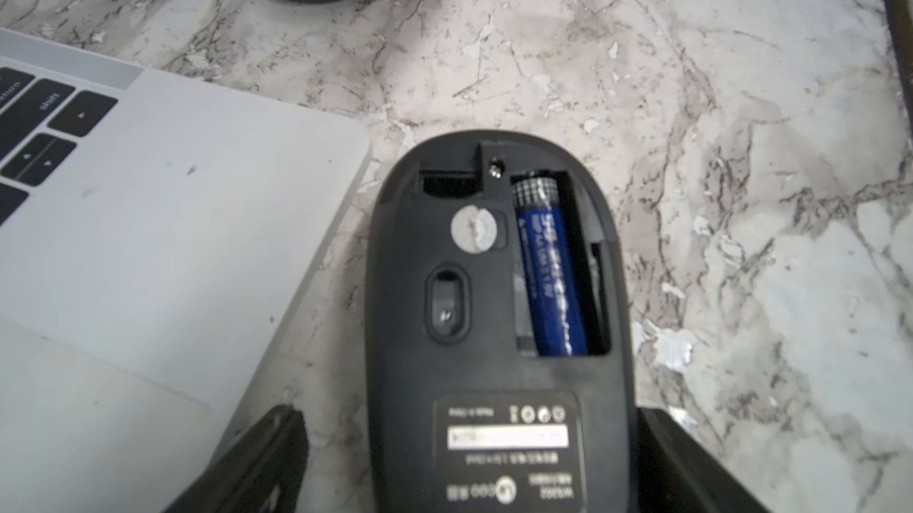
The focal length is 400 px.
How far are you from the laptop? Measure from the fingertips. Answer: 12.1 cm
